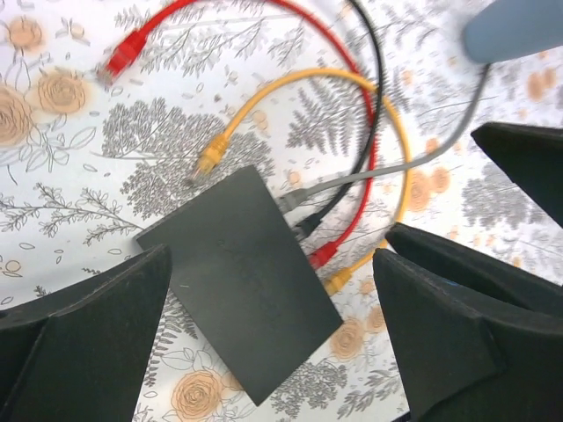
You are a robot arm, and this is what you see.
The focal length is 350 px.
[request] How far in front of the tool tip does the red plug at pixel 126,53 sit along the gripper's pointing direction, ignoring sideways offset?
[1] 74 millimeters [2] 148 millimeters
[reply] [2] 148 millimeters
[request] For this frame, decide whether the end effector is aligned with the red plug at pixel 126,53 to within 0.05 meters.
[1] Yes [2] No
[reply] [2] No
